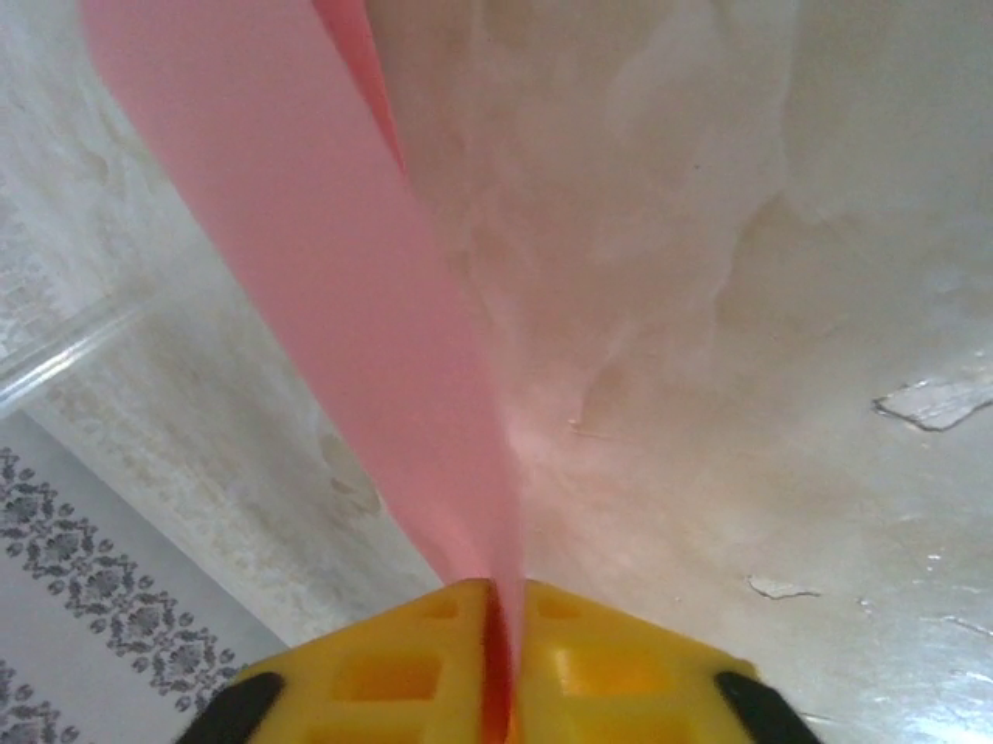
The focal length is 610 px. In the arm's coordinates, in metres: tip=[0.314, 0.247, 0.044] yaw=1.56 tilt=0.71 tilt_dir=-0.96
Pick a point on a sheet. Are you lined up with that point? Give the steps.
Sheet: at (311, 279)
Spot straight below the gripper: (605, 456)
Offset right in the picture: about -0.070 m
Offset up in the picture: about 0.012 m
Picture right, in the arm's axes = (cos(yaw), sin(yaw)) = (cos(1.56), sin(1.56)) = (0.011, 1.000)
Picture up, in the arm's axes = (-sin(yaw), cos(yaw)) = (-1.000, 0.011)
Move = offset right * picture right + offset up * picture up = -0.070 * (0.011, 1.000) + 0.012 * (-1.000, 0.011) = (-0.013, -0.070) m
Goal = tip + move = (0.314, 0.247) + (-0.013, -0.070) = (0.301, 0.177) m
Length of the move = sqrt((-0.013)^2 + (-0.070)^2) = 0.071 m
Lined up (within 0.02 m)? 0.071 >= 0.02, so no
